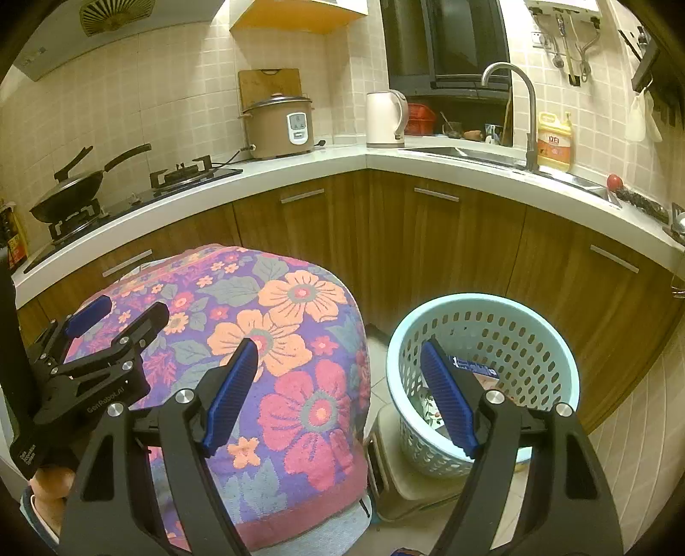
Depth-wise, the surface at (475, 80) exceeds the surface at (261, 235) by 15.6 cm.
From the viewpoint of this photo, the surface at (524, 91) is 66.9 cm away.
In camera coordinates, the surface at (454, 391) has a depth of 8.0 cm.
